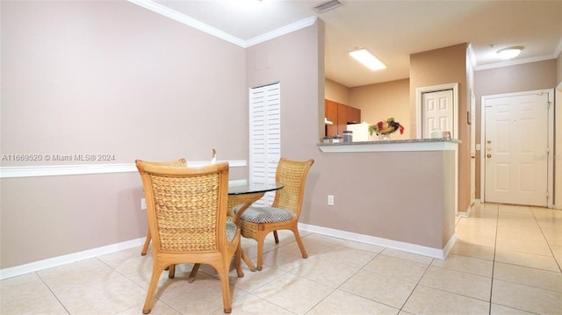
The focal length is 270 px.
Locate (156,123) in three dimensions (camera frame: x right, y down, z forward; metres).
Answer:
(-1.36, -0.37, 2.94)

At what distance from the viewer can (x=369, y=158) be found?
284 centimetres

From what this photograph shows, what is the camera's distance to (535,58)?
453 centimetres

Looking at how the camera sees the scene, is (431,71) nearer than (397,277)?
No

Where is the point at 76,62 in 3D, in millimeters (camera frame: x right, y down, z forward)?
(-1816, -843, 2391)

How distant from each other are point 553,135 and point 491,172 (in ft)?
3.40

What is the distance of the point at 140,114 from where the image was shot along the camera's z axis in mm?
2803

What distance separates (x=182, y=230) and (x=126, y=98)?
184 centimetres

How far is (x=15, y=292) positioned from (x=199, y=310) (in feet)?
4.40

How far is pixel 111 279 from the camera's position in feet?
6.59

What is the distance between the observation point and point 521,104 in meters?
4.68

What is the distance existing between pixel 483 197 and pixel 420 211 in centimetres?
359

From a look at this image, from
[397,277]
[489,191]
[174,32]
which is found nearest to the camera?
[397,277]

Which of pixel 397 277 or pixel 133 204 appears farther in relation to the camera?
pixel 133 204

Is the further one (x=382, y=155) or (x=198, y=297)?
(x=382, y=155)

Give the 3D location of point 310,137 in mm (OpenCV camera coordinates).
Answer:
(357, -245, 3262)

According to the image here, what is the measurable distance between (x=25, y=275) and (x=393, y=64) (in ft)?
18.3

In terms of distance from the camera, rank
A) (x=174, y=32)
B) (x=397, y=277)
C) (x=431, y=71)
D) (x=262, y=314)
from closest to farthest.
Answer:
(x=262, y=314), (x=397, y=277), (x=174, y=32), (x=431, y=71)

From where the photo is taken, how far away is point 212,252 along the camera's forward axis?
5.07ft

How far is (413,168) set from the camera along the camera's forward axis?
2561mm

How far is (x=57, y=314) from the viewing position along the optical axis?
1575mm

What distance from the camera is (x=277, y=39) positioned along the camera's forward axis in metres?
3.54

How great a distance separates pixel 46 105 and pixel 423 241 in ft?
11.5
